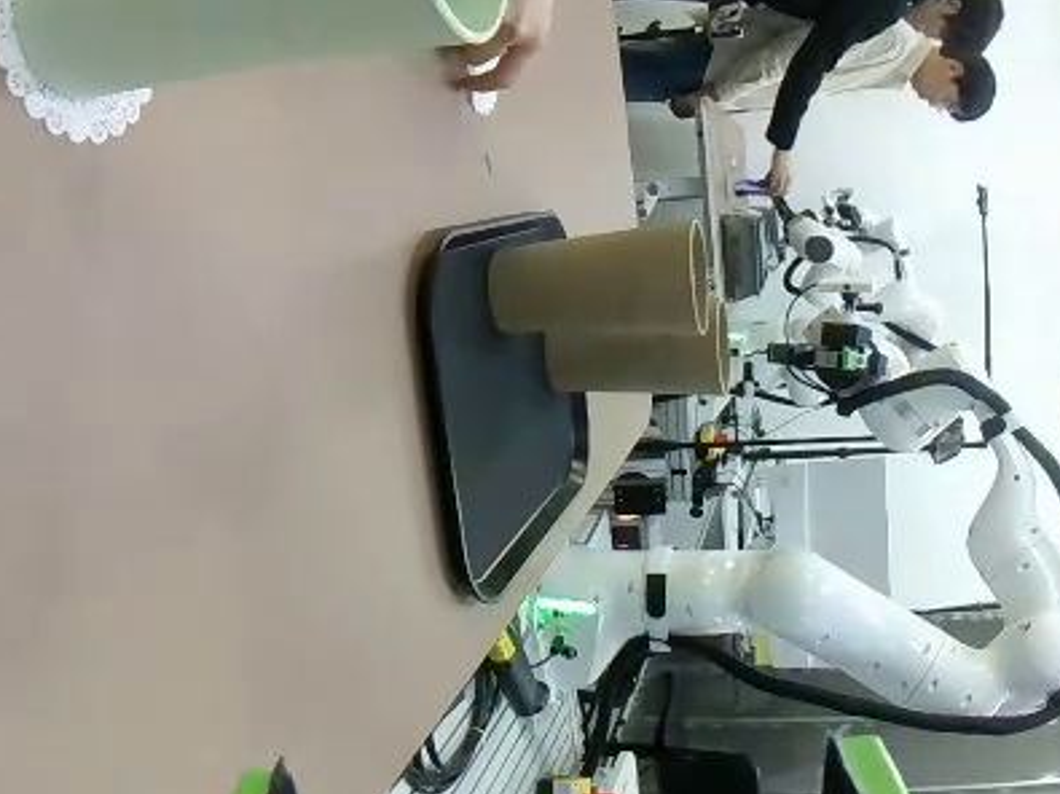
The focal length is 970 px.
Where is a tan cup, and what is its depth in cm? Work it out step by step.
Location: (618, 282)
Edge pixels: (598, 234), (598, 333)
Size in pixels = 333 - 234 = 99 px
Actual size ≈ 7.3 cm
Depth = focal length * actual size / size in pixels = 970 * 7.3 / 99 = 71.5 cm
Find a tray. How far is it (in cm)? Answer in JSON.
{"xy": [511, 438], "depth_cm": 76.1}
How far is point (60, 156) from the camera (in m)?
0.309
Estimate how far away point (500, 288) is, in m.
0.718
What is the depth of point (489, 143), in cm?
74.7
